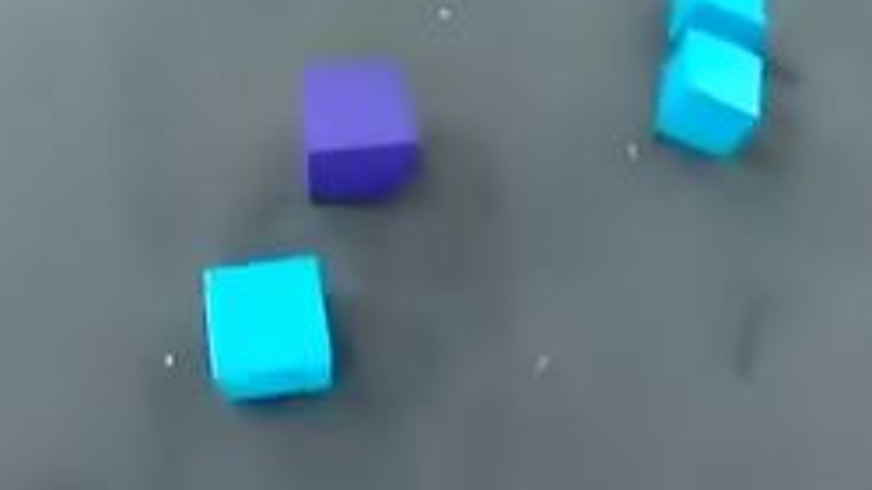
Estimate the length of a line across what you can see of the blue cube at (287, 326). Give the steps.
Real span ≈ 3.1 cm
Edge pixels: (208, 336), (330, 322)
Span in the image = sqrt((330 - 208)^2 + (336 - 322)^2) = 123 px
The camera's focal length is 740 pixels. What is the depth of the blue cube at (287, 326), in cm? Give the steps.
Depth = focal length * real span / span in the image = 740 * 3.1 / 123 = 18.7 cm
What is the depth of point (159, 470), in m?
0.203
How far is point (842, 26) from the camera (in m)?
0.279
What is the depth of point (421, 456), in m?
0.209
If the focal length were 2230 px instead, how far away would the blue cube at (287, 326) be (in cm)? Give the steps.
Depth = focal length * real span / span in the image = 2230 * 3.1 / 123 = 56.2 cm
